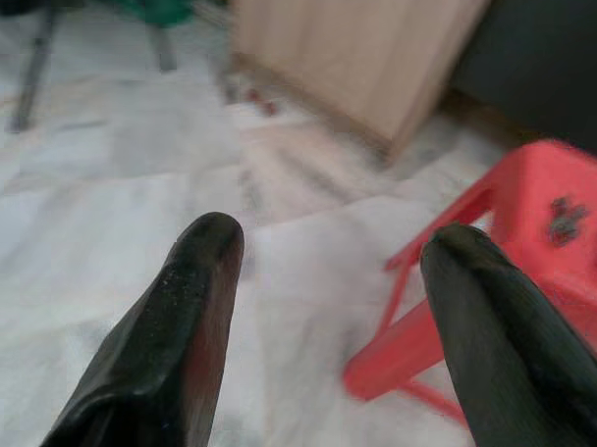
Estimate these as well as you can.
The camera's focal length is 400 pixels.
1. Tell me which of the marble floor at (115, 198) and pixel (49, 298) is more distant from the lens.
a) the marble floor at (115, 198) b) pixel (49, 298)
a
2. Measured from the camera, is pixel (155, 285) farther than pixel (434, 82)?
a) Yes b) No
b
3. Along the viewing direction, how far away is pixel (70, 358)?
a) 196.5 cm b) 116.0 cm c) 68.4 cm
c
